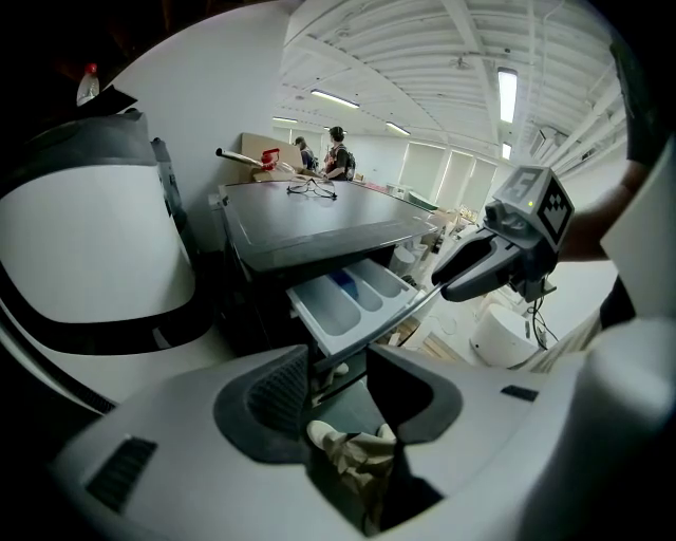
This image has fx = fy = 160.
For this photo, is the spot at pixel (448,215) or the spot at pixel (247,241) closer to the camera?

The spot at pixel (247,241).

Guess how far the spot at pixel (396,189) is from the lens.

Roughly 564cm.

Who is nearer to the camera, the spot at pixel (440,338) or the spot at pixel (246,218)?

The spot at pixel (246,218).

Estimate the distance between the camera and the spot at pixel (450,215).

Roughly 401cm.

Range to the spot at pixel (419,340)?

Roughly 140cm.

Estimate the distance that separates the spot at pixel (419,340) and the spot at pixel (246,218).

Roughly 170cm.

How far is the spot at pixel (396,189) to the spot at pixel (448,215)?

Roughly 236cm.

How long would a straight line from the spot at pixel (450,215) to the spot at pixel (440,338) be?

Roughly 413cm.

